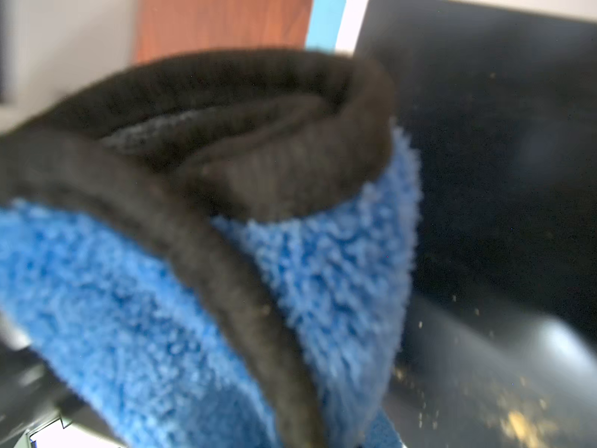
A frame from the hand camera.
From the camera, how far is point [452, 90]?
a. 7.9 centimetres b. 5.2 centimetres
a. 7.9 centimetres
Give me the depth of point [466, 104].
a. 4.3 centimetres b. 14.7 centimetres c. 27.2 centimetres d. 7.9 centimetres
d. 7.9 centimetres
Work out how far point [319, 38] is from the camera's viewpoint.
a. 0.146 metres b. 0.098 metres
b. 0.098 metres
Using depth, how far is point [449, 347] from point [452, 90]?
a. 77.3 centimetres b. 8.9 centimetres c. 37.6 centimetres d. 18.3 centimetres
b. 8.9 centimetres
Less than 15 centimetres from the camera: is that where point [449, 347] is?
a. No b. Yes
b. Yes
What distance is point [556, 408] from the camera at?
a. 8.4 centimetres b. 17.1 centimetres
a. 8.4 centimetres
